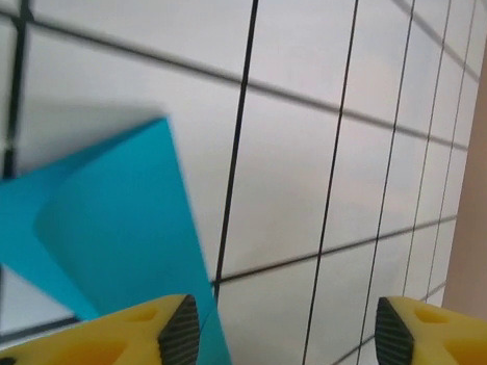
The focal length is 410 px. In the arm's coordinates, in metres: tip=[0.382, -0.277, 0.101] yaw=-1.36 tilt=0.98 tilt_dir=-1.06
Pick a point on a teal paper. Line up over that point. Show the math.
Teal paper: pixel (94, 227)
Spot straight below the gripper: (79, 230)
Offset right in the image: about 0.005 m
Offset up in the image: about 0.000 m
Image right, in the arm's axes = (cos(yaw), sin(yaw)) = (cos(-1.36), sin(-1.36)) = (0.209, -0.978)
Image up, in the arm's axes = (-sin(yaw), cos(yaw)) = (0.978, 0.209)
Move = offset right * image right + offset up * image up = 0.005 * (0.209, -0.978) + 0.000 * (0.978, 0.209) = (0.001, -0.005) m
Goal = tip + move = (0.382, -0.277) + (0.001, -0.005) = (0.383, -0.282) m
Distance to move = sqrt(0.001^2 + (-0.005)^2) = 0.005 m
Lined up before the move (within 0.02 m)? 0.005 < 0.02, so yes
